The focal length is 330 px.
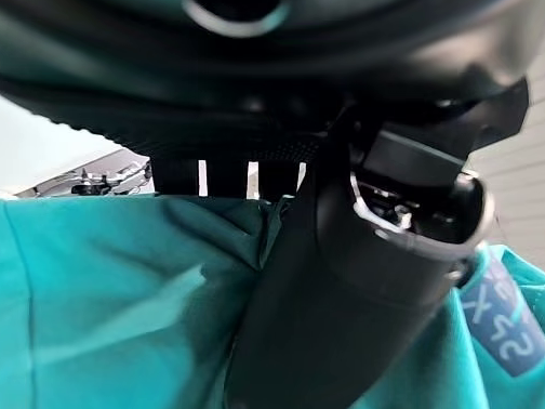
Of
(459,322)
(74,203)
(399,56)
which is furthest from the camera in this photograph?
(74,203)

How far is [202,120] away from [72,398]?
0.273 feet

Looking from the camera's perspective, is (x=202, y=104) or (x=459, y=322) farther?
(x=459, y=322)

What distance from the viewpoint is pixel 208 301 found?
0.330 ft

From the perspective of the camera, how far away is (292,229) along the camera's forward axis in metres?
0.071

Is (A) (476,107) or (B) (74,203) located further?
(B) (74,203)

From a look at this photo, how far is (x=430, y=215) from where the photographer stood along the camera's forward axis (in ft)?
0.238

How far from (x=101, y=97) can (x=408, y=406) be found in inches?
3.79

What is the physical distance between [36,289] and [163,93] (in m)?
0.081

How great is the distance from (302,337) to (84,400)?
0.211 feet

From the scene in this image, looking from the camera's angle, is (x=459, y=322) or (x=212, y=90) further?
(x=459, y=322)

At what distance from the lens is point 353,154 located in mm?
66

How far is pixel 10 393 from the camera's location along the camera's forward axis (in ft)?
0.277

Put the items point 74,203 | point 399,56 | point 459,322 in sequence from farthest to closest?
point 74,203 → point 459,322 → point 399,56

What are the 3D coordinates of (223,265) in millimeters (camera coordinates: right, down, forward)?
(-16, 20, 106)

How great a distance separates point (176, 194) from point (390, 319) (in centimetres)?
8.4

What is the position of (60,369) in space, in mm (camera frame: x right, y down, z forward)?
(-60, 46, 89)

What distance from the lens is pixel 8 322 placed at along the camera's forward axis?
9.3cm

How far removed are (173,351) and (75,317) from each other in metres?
0.032

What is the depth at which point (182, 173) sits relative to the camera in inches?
4.94

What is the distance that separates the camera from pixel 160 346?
9.4cm

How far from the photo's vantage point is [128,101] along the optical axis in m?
0.061

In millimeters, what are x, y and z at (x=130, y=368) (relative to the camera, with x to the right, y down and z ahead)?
(-40, 47, 90)
